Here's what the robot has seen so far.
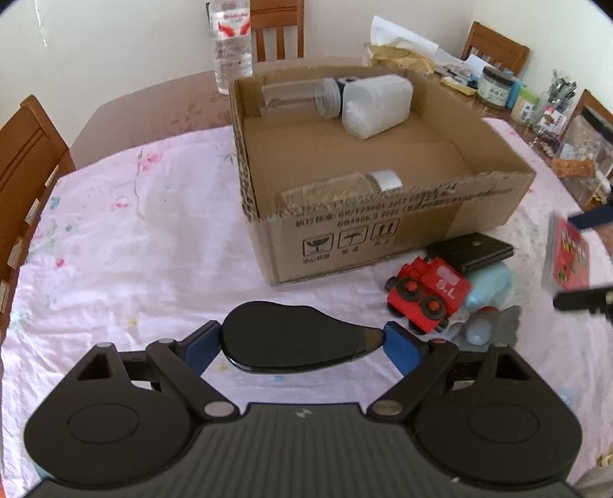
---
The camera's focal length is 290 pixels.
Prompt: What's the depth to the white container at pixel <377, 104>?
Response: It's about 0.264 metres away.

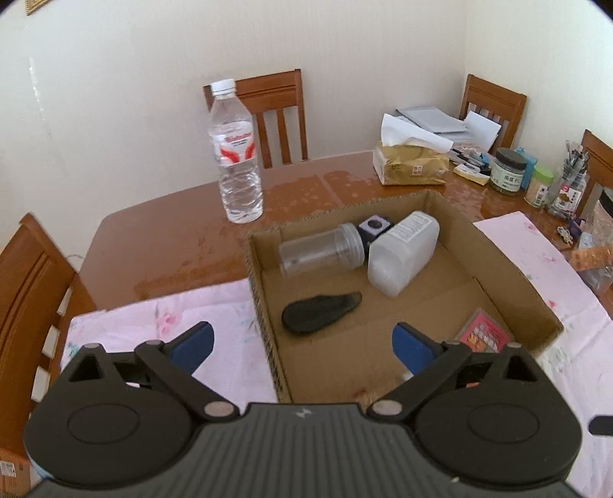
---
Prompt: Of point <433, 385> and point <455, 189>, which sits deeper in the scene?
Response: My answer is point <455, 189>.

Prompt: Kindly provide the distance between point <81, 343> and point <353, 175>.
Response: It comes to 0.542 metres.

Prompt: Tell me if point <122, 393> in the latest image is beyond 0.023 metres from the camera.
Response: yes

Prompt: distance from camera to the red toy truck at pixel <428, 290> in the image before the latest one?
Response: The camera is 0.184 metres from the red toy truck at pixel <428, 290> in the image before the latest one.

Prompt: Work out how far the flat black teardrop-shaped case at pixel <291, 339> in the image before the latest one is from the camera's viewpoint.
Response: About 0.132 metres from the camera.

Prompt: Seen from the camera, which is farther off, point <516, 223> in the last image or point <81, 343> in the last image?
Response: Point <516, 223> in the last image is farther.

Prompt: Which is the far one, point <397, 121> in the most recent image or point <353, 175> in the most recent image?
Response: Farther: point <353, 175> in the most recent image

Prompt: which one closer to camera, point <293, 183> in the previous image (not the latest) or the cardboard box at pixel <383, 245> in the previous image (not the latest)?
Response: The cardboard box at pixel <383, 245> in the previous image (not the latest) is closer to the camera.

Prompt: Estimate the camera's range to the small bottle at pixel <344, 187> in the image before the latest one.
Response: I'd say 0.198 metres.

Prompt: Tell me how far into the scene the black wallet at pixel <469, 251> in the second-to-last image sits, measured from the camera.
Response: About 0.203 metres from the camera.

